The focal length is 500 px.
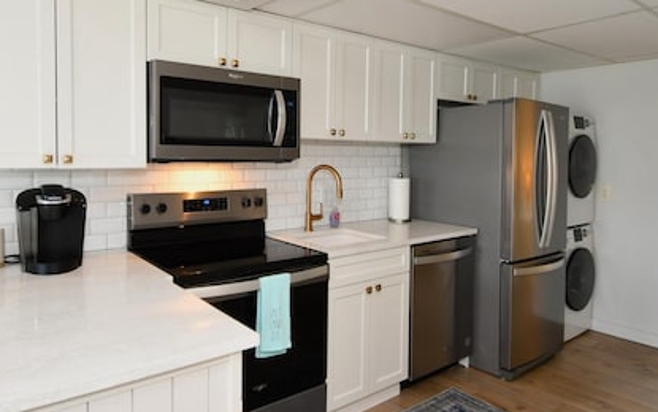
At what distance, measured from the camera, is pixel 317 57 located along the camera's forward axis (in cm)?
277

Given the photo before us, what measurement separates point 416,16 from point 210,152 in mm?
1317

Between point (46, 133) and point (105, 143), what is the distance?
226mm

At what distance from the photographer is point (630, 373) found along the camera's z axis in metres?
3.46

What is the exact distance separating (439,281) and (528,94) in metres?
2.12

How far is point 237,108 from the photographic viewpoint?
2.39 m

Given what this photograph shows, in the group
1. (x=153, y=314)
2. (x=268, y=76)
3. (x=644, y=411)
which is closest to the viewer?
(x=153, y=314)

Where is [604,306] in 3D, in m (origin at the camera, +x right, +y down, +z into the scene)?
(2.24, 0.82, 4.23)

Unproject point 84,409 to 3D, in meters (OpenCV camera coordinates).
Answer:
(-0.54, 0.45, 1.08)

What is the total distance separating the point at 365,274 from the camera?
8.75 ft

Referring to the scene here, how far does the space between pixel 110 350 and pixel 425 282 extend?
2.16 meters

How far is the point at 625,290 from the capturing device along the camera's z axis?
411 centimetres

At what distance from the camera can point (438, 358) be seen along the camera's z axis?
3166mm

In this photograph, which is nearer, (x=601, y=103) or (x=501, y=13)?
(x=501, y=13)

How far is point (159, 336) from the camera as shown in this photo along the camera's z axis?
1.25 m

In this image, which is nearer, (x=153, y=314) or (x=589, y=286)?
(x=153, y=314)

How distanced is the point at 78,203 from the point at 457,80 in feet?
8.94

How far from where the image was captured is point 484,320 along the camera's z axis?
11.0ft

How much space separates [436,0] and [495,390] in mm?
2277

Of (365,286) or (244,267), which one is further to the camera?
(365,286)

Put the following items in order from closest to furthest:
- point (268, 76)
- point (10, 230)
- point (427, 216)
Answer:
point (10, 230), point (268, 76), point (427, 216)

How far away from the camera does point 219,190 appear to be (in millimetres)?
2670

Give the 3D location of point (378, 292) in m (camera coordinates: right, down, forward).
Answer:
(0.26, 0.47, 2.74)
